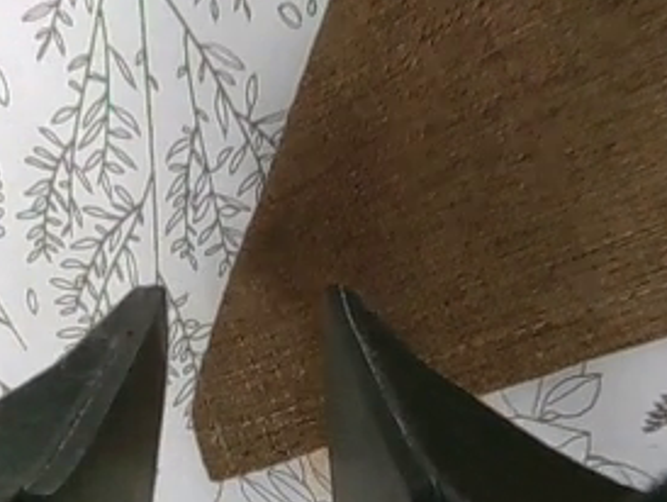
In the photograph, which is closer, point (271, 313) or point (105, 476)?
point (105, 476)

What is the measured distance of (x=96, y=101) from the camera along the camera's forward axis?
18.5 cm

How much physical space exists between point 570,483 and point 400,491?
0.014 metres

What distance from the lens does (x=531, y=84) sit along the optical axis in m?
0.147

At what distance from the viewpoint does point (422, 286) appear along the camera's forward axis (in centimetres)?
16.2

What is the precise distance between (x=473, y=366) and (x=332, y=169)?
4.0 cm

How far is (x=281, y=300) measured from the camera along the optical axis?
0.173 metres

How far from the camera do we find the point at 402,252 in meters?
0.162

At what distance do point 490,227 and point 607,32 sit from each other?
3.5 cm

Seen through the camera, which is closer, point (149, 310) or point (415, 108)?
point (149, 310)

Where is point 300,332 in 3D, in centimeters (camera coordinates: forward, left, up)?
(17.4, 0.6, -1.4)

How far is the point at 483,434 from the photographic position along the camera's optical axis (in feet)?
0.296

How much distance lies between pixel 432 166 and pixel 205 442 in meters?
0.078

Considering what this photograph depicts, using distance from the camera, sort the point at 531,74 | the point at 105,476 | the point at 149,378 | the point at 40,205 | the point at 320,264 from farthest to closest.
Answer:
1. the point at 40,205
2. the point at 320,264
3. the point at 531,74
4. the point at 149,378
5. the point at 105,476

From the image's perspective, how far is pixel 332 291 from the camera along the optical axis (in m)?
0.143

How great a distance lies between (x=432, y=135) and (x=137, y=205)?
6.6 cm

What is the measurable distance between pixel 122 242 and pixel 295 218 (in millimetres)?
45

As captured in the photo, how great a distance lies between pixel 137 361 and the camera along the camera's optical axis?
10.9 centimetres

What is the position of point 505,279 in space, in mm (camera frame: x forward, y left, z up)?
(157, -27, -4)

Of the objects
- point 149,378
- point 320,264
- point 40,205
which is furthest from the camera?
point 40,205

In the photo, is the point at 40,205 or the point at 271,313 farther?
the point at 40,205

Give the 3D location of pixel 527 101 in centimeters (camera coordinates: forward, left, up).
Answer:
(14.8, -2.9, 2.3)

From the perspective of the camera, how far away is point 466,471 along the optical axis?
80 millimetres
